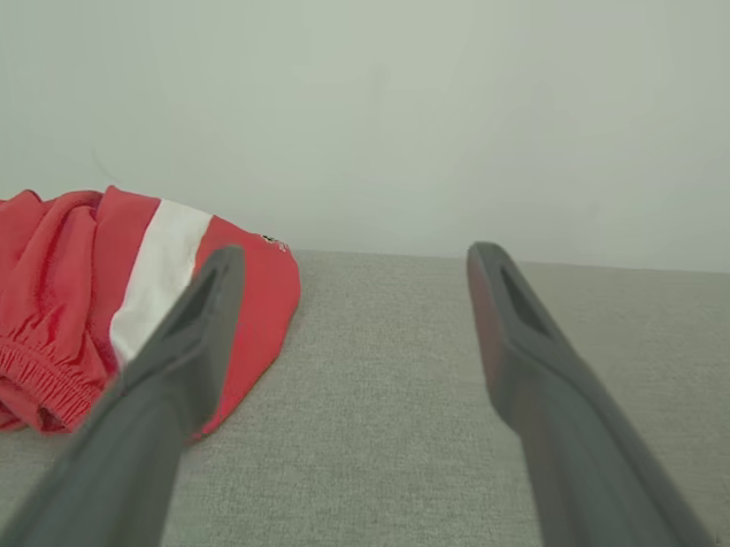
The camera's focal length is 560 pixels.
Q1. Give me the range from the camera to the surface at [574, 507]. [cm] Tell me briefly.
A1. Approximately 6.9 cm.

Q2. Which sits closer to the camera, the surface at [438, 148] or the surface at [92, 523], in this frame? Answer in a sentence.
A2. The closer one is the surface at [92, 523].

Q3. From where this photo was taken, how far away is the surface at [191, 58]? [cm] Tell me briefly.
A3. 59.1 cm.

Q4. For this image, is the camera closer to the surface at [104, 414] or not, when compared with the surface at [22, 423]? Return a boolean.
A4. True

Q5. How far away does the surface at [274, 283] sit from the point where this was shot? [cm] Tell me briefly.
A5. Estimated at 39.2 cm.

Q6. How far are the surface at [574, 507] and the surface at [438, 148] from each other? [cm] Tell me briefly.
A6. Around 59.0 cm.

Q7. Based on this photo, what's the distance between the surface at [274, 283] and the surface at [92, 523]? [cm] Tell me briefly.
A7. About 33.2 cm apart.

